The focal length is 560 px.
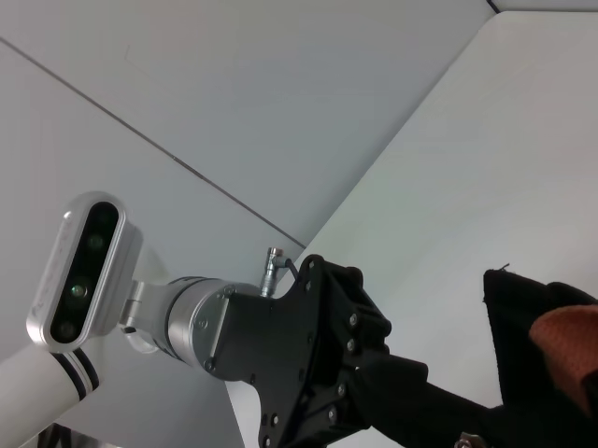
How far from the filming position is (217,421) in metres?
0.858

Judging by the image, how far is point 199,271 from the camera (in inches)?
29.84

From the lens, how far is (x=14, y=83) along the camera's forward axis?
603 mm

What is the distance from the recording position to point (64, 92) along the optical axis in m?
0.623

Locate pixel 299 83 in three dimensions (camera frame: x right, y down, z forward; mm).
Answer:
(-8, -178, 710)

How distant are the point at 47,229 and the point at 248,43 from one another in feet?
1.057

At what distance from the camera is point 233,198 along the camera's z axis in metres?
0.738

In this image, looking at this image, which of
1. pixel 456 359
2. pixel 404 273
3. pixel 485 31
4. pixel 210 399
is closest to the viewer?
pixel 456 359

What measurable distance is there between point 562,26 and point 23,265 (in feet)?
2.194

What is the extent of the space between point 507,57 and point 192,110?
37.5 centimetres

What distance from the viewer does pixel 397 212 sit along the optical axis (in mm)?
657

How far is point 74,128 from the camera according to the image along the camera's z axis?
0.640 metres

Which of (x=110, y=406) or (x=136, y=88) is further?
(x=110, y=406)

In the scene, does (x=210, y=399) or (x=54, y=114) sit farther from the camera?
(x=210, y=399)

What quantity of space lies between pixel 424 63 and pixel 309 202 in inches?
9.40

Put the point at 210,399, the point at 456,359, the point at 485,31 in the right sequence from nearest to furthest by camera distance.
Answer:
the point at 456,359
the point at 485,31
the point at 210,399

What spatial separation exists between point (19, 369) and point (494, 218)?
0.410 m

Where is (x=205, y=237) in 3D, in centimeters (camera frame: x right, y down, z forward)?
(-13.2, 1.6, 74.3)

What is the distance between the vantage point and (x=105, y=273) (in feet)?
0.995

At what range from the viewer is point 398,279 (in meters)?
0.595

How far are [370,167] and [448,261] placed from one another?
0.266m

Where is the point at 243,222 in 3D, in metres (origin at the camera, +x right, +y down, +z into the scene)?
(-0.083, -0.004, 0.754)

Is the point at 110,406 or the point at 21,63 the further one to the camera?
the point at 110,406
